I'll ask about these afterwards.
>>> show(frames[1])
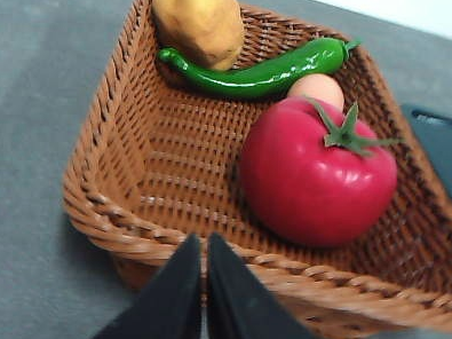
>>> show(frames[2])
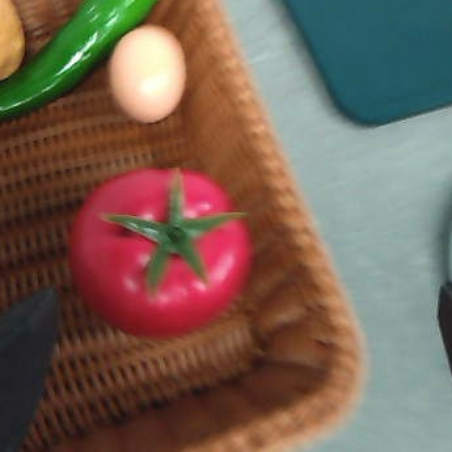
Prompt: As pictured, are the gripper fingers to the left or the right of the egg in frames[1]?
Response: left

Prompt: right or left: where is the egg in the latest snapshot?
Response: left

